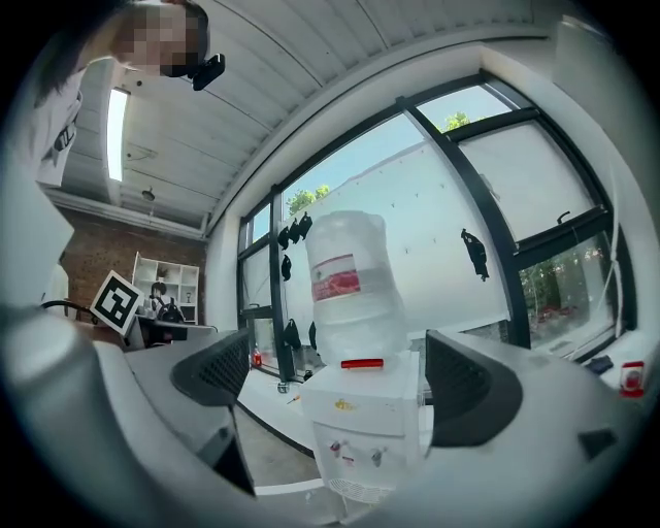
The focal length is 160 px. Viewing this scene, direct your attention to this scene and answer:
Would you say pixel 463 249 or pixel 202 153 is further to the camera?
pixel 202 153

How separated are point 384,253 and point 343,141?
5.010 ft

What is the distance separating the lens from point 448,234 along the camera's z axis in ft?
2.543

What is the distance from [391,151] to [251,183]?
1.736m

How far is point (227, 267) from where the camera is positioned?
2.097 meters

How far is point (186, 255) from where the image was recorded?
246.5cm

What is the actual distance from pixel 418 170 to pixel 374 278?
1001mm

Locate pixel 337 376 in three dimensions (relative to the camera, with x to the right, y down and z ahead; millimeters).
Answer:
(18, 324, 372)

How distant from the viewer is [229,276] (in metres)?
2.089

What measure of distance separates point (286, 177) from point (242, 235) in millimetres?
1241

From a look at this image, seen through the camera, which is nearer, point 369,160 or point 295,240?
point 369,160

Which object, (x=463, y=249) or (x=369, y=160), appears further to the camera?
(x=369, y=160)

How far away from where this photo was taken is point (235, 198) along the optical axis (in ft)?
6.880

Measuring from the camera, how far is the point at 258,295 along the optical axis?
1.811 meters

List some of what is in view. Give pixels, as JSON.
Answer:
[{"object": "dispenser", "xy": [366, 428]}]

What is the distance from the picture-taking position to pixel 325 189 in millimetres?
1474

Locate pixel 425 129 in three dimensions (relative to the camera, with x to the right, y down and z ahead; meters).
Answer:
(0.671, -0.934, 0.813)

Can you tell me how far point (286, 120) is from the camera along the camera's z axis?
4.347 feet
